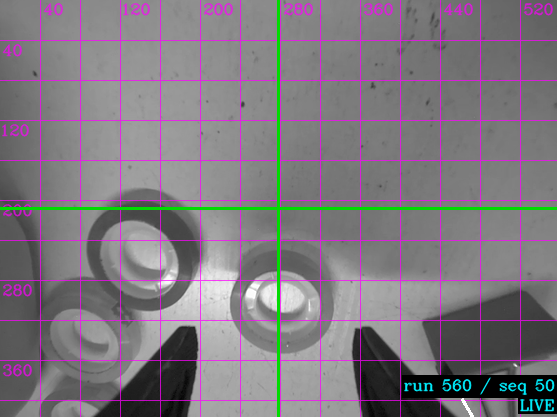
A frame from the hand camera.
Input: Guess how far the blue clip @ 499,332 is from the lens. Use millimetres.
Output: ~107 millimeters
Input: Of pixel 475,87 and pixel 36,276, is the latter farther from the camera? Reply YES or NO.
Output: YES
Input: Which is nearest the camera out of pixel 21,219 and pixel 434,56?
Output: Pixel 434,56
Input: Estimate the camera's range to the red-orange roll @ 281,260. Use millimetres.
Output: ~114 millimeters
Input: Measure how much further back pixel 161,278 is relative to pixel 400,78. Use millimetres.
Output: ~28 millimeters
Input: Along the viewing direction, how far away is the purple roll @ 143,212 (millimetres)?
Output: ~113 millimeters
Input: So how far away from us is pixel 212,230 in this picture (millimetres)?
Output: ~119 millimeters
